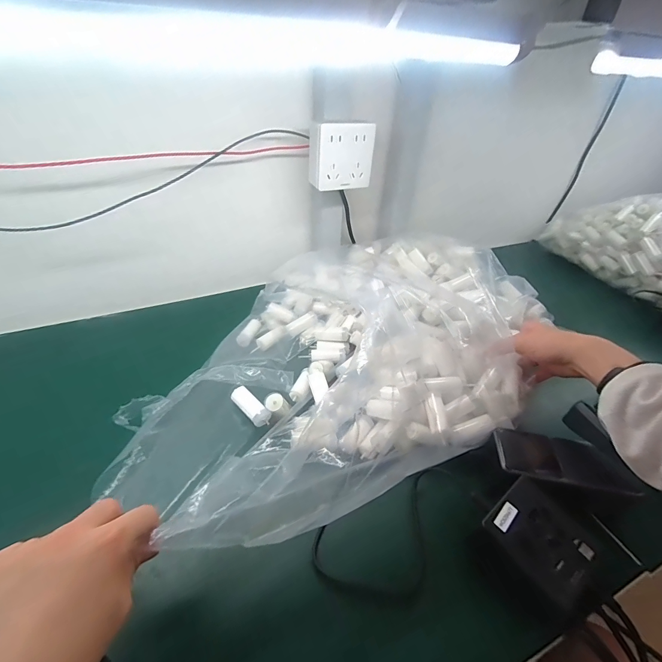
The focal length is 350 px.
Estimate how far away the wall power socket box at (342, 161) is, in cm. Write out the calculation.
Edge pixels: (342, 122), (342, 190)
Real size ~ 10.1 cm
Size in pixels = 190 - 122 = 68 px
Depth = focal length * real size / size in pixels = 350 * 10.1 / 68 = 52.0 cm
